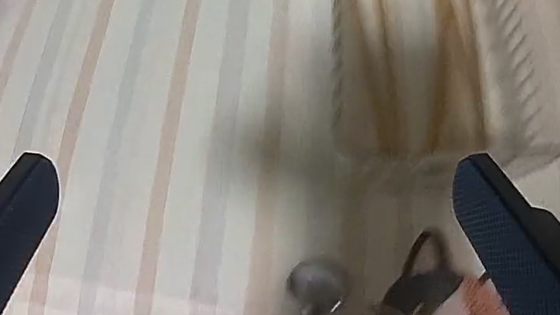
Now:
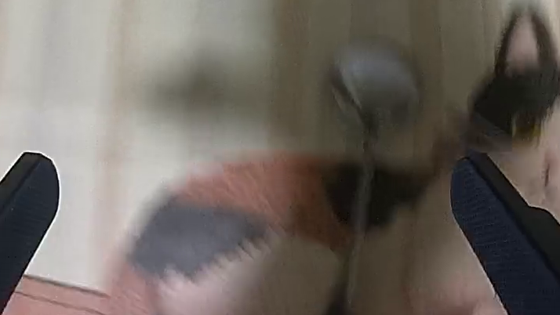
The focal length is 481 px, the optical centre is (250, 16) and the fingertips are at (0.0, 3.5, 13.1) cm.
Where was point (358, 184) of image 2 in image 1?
out of view
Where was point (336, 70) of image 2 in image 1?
[291, 278]
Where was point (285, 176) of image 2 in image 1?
out of view
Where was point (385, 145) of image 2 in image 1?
out of view
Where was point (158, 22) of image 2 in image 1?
[173, 224]
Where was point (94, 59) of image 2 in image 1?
[127, 256]
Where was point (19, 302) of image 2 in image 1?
out of view
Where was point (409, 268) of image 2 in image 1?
out of view
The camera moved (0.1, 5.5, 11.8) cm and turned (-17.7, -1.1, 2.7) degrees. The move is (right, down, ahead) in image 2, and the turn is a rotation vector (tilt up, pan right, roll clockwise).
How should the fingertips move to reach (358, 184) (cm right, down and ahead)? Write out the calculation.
In image 1: out of view, so can't triangulate
Depth by eye ≈ 19.8 cm
Right of the camera ≈ 4.8 cm
Down from the camera ≈ 7.4 cm
Offset = (right, down, depth) - fingertips = (4.8, 7.4, 19.8) - (0.0, 3.5, 13.1) = (4.8, 3.9, 6.7) cm
Between the fingers? no
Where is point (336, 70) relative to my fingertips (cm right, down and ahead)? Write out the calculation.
In image 1: (291, 278)
Lens distortion: too large to triangulate
Depth by eye ≈ 21.3 cm
Right of the camera = (x - centre x) × depth / focal length = (336 - 250) × 21.3 / 481 = 3.8 cm
Down from the camera = (y - centre y) × depth / focal length = (70 - 16) × 21.3 / 481 = 2.4 cm
Offset = (right, down, depth) - fingertips = (3.8, 2.4, 21.3) - (0.0, 3.5, 13.1) = (3.8, -1.1, 8.2) cm
Between the fingers? no
